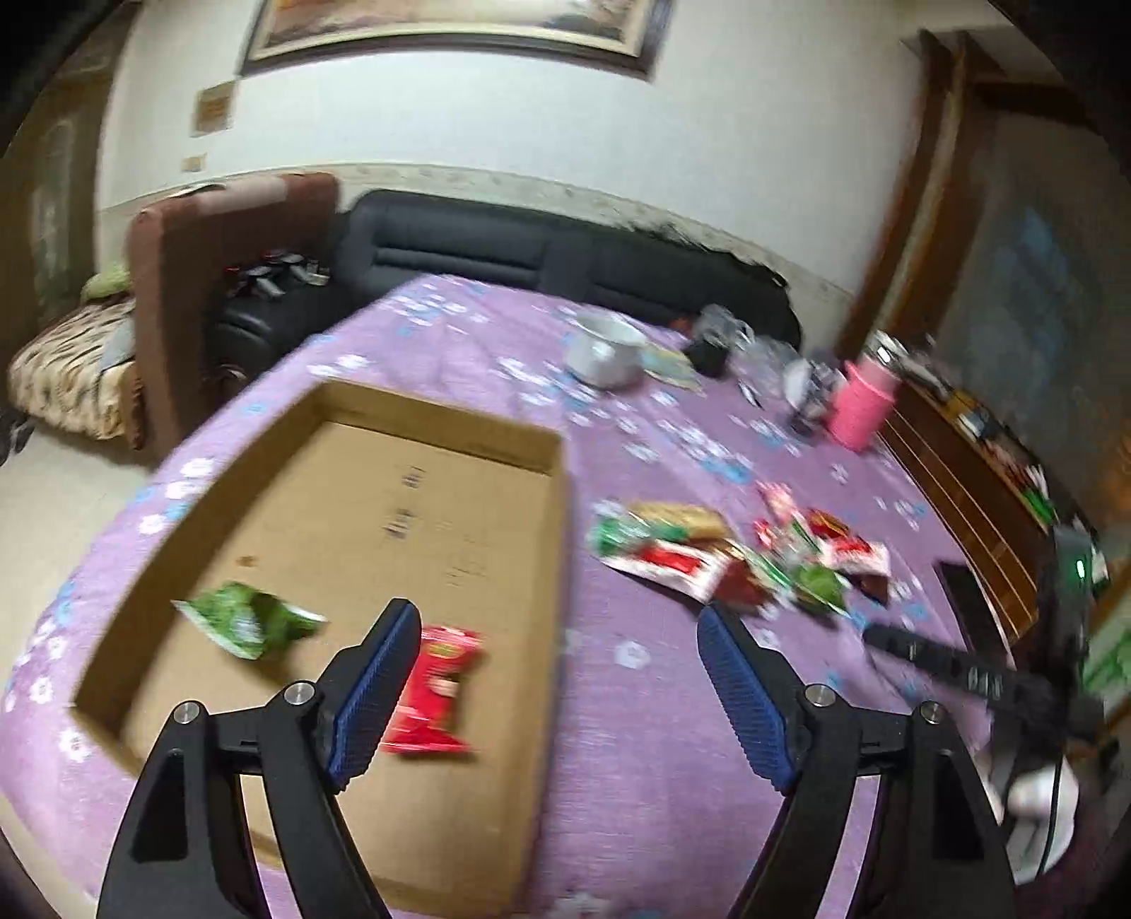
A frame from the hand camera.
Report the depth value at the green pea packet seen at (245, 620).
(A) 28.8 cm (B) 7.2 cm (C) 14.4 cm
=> C
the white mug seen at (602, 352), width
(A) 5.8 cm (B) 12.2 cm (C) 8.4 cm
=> C
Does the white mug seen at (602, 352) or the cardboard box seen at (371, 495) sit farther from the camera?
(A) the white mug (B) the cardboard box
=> A
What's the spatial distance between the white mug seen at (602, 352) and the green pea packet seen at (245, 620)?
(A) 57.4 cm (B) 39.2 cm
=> B
